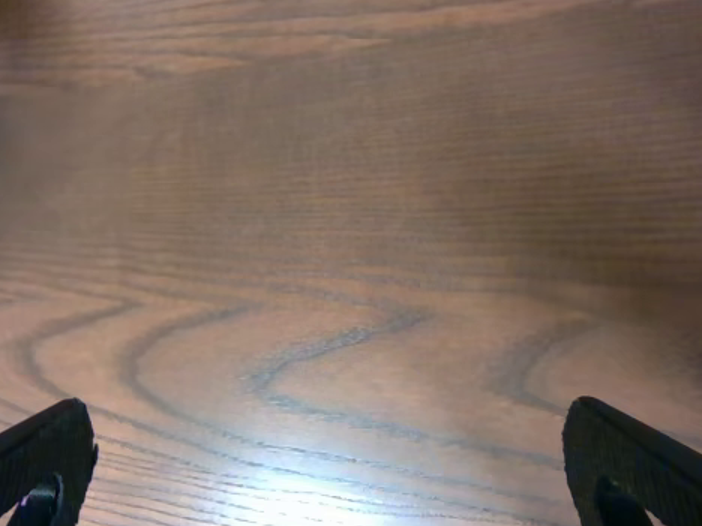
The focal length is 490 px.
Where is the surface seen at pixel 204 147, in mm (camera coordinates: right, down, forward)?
(-103, -81, 336)

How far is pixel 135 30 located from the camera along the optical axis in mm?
385

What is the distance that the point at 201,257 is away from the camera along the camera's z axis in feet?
1.03

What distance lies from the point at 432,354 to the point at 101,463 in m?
0.22

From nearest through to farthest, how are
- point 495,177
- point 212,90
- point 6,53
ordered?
1. point 495,177
2. point 212,90
3. point 6,53

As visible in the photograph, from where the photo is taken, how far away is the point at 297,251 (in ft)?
0.98

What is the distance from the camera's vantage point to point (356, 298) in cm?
28.0

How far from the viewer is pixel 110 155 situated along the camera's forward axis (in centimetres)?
35.9

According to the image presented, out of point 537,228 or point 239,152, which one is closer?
point 537,228

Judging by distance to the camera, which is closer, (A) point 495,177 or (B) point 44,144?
(A) point 495,177

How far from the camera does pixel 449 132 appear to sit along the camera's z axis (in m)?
0.29

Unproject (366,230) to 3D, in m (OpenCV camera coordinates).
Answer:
(0.009, -0.020, 0.289)

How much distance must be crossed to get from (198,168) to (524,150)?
8.28 inches

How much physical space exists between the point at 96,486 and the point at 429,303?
0.24m

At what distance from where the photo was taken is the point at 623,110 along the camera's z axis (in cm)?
26.6

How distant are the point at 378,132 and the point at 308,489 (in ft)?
0.69

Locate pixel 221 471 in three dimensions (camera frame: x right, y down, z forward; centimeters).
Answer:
(-7.5, 12.0, 27.6)

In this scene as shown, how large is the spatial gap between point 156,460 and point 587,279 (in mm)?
264

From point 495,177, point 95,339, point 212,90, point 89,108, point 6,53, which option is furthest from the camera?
point 6,53

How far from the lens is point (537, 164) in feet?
0.89

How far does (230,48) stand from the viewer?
1.156 ft

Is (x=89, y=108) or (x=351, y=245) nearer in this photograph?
(x=351, y=245)

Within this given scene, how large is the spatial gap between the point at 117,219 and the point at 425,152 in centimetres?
22.2
